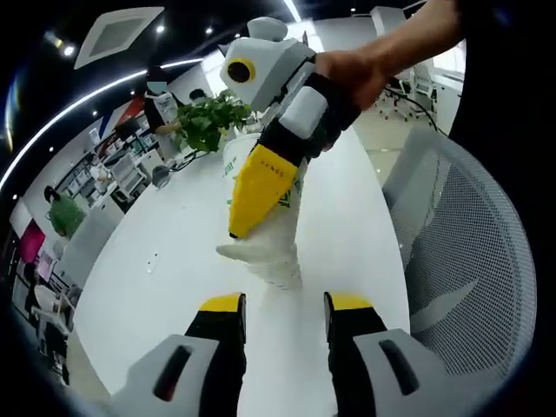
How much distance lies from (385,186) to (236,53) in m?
0.392

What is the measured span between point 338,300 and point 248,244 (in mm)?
61

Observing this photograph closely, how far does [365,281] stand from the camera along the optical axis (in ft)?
0.823

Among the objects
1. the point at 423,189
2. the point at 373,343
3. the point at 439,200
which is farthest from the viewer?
the point at 423,189

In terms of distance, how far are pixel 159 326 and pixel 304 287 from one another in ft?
1.079

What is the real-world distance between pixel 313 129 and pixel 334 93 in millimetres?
50

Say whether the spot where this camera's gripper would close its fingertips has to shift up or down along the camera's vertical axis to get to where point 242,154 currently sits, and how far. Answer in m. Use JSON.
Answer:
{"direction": "up", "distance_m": 0.091}

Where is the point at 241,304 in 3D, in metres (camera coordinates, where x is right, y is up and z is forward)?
(-0.023, -0.055, 0.092)

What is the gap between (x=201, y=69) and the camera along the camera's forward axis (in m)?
4.241

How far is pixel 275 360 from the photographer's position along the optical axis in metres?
0.198

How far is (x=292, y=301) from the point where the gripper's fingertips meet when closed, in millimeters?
173

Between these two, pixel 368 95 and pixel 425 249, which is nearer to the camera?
pixel 368 95

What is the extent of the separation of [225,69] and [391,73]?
195 mm

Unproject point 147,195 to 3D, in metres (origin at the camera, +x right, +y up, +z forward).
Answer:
(-0.778, 0.076, 0.850)

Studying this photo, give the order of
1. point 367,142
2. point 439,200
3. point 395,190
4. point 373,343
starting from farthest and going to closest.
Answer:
point 367,142 → point 395,190 → point 439,200 → point 373,343

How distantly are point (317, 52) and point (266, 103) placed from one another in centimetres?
7.9

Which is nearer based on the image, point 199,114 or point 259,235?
point 259,235

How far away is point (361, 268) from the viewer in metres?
0.269

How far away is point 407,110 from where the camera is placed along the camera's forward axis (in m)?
2.519

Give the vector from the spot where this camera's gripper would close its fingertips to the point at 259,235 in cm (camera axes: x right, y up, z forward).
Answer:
(-1.1, 3.4, -1.7)

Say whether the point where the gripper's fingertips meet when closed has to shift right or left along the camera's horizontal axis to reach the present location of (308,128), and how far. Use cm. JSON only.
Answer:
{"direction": "right", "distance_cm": 1.9}

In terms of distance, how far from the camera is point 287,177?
100 millimetres

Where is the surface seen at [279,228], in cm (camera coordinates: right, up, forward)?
(-0.2, -1.2, 11.0)

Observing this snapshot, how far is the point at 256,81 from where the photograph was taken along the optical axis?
138 mm

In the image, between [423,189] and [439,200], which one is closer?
[439,200]

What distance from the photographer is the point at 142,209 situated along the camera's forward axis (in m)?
0.727

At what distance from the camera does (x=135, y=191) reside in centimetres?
214.7
